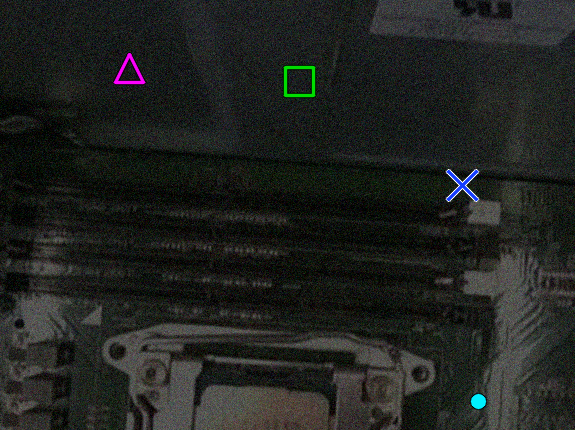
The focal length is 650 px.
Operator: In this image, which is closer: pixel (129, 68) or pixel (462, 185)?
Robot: When pixel (129, 68) and pixel (462, 185) are compared by distance to the camera, the closer is pixel (129, 68).
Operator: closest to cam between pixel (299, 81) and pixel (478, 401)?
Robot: Out of pixel (299, 81) and pixel (478, 401), closest to the camera is pixel (299, 81).
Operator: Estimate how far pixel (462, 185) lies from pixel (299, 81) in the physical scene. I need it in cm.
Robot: The real-world distance between pixel (299, 81) and pixel (462, 185) is approximately 9.1 centimeters.
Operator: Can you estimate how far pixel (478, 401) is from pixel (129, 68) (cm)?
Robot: The Euclidean distance from pixel (129, 68) to pixel (478, 401) measures 14.4 centimeters.
